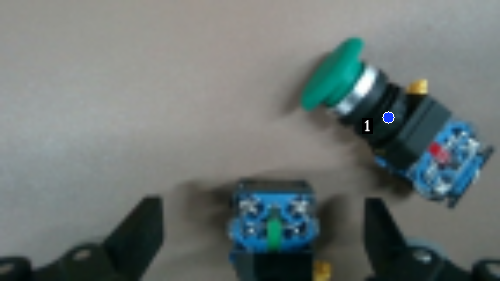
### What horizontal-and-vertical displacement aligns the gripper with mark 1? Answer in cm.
5.2cm to the right and 5.3cm up

